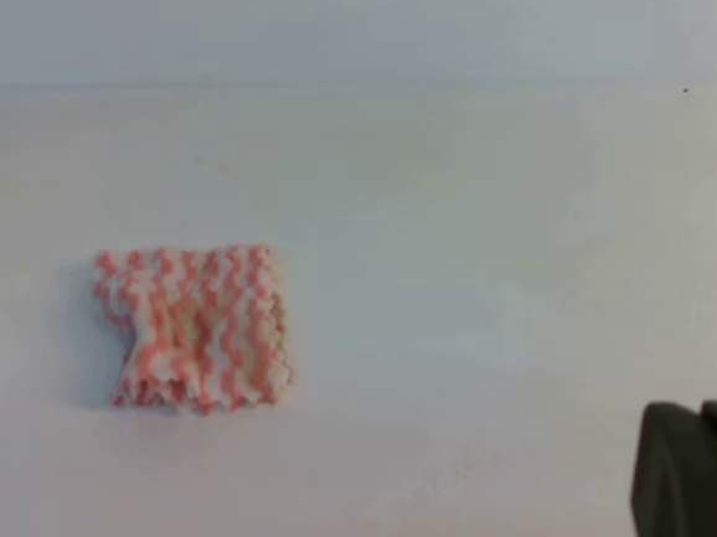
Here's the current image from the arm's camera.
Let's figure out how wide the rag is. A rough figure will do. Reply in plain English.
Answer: roughly 75 mm
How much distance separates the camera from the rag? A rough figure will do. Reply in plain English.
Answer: Estimated at 382 mm.
